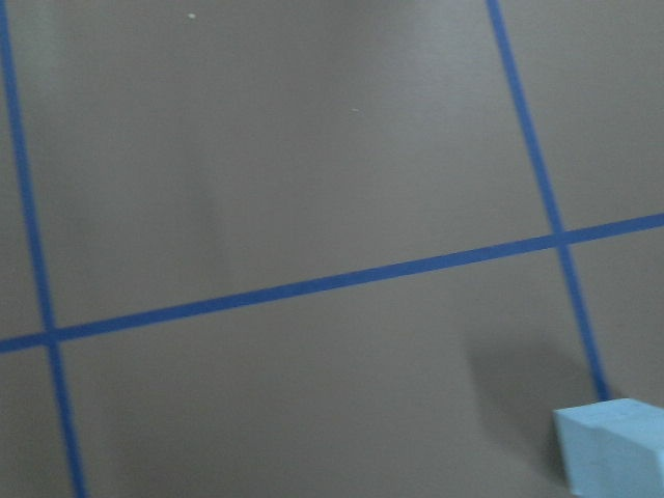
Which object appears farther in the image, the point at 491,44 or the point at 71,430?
the point at 491,44

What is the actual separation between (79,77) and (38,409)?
0.256 m

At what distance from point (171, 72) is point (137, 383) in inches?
9.51

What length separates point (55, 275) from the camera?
1.194ft

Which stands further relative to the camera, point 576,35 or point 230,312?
point 576,35

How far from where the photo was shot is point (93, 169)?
372 mm

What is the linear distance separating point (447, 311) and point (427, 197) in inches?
3.51

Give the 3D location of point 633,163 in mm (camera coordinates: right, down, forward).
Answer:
(238, -69, 380)

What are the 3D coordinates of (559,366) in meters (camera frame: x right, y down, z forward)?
(0.173, 0.088, 0.365)

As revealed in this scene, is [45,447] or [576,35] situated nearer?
[45,447]

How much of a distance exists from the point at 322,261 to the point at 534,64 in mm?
233

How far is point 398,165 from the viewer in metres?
0.376

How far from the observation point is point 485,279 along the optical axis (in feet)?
1.212

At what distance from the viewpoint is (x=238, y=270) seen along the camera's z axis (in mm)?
366

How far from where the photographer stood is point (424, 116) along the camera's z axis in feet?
1.246

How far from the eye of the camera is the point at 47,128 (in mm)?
374

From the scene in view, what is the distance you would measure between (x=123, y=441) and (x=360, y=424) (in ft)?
0.573

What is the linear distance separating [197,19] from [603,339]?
40.4 centimetres

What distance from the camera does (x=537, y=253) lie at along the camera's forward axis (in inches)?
14.65

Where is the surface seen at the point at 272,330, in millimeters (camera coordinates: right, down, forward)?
(-45, 60, 363)

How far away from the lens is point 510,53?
386 millimetres
